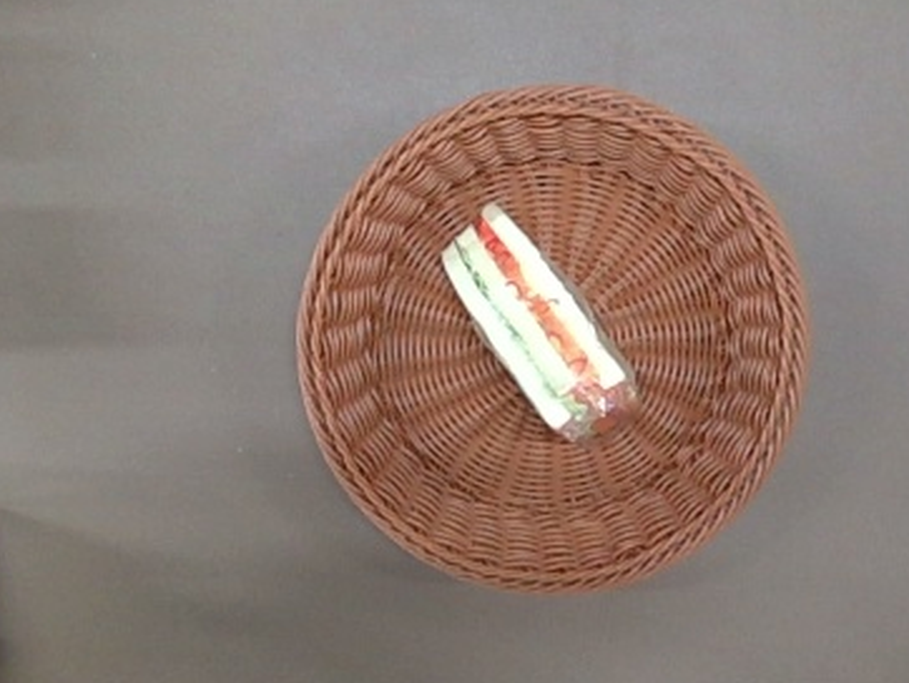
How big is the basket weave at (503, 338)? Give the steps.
True size ≈ 29.0 cm
Endpoints: (300, 338), (807, 338)
Size in the image = 807 - 300 = 507 px
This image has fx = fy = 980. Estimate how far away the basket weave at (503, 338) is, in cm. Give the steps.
Depth = focal length · true size / size in the image = 980 · 29.0 / 507 = 56.1 cm
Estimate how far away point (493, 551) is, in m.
0.598
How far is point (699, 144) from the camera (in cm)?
53.5
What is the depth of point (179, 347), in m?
0.616
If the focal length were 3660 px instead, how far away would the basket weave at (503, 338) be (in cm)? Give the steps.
Depth = focal length · true size / size in the image = 3660 · 29.0 / 507 = 209.3 cm
